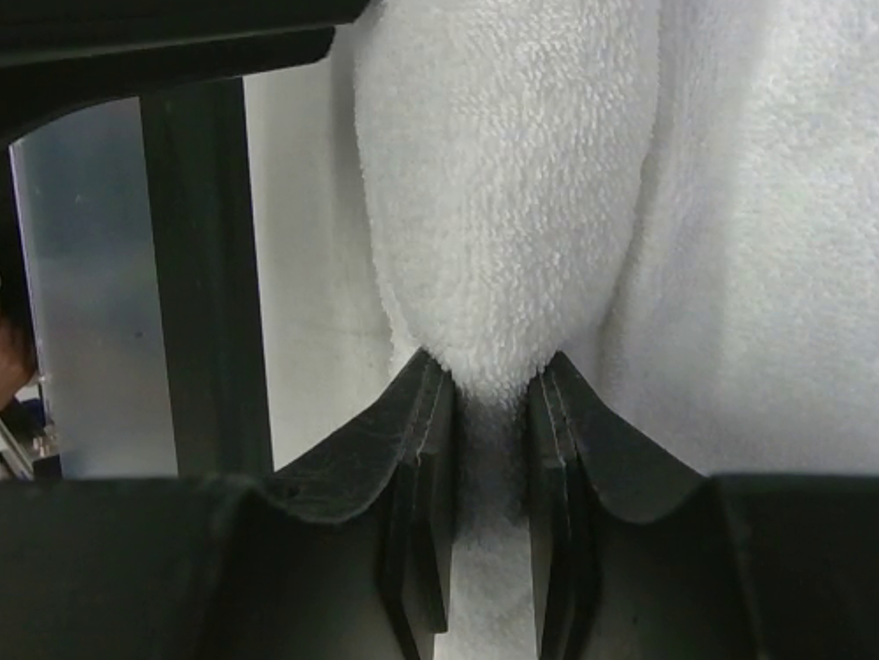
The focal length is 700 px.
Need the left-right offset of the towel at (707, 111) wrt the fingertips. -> Roughly 4.6 centimetres to the right.
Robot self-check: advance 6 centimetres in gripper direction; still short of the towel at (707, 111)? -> no
